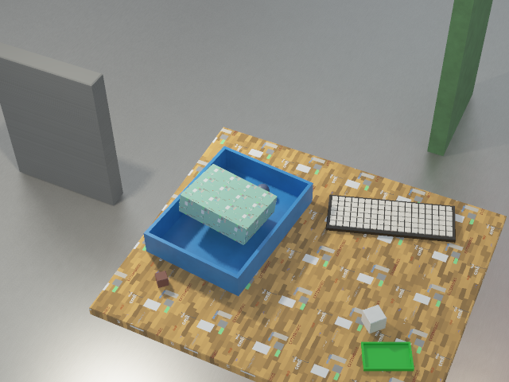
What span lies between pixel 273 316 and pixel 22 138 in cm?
172.1

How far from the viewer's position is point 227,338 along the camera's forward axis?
2231 mm

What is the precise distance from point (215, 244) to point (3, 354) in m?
1.120

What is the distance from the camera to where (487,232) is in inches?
97.11

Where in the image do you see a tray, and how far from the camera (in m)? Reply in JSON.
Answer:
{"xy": [387, 356], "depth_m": 2.186}

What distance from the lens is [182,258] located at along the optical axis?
7.719 ft

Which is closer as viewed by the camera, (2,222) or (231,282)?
(231,282)

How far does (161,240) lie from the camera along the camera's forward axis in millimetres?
2361

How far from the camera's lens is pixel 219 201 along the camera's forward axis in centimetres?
239.6

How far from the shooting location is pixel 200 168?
2.657 metres

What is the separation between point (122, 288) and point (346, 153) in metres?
1.706

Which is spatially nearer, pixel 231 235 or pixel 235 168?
pixel 231 235

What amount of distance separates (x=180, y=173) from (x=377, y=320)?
66.96 inches

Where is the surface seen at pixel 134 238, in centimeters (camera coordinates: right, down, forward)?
(-47.6, 18.7, 349.5)

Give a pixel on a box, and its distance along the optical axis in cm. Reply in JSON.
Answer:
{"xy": [227, 204], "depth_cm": 239.3}

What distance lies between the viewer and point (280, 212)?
2.525 metres

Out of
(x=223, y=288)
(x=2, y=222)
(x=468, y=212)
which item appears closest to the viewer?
(x=223, y=288)

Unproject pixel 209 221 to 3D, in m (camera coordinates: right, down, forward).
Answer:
(-0.122, 0.083, 2.394)

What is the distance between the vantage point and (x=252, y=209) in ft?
7.841
